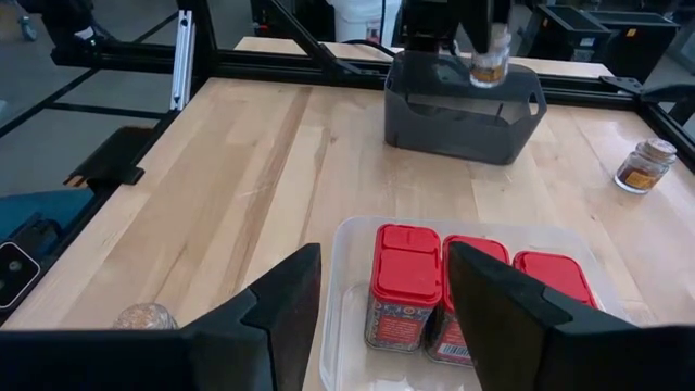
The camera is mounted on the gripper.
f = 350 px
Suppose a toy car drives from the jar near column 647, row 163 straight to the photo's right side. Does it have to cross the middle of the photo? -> no
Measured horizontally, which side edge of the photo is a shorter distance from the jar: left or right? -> right
